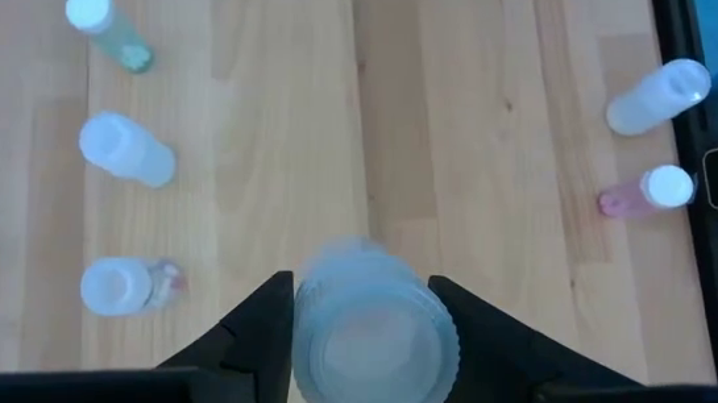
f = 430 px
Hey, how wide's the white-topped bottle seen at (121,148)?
33 millimeters.
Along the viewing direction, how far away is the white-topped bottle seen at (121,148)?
240 millimeters.
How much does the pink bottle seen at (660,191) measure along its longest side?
62 millimeters.
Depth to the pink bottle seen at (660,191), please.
262 millimeters.
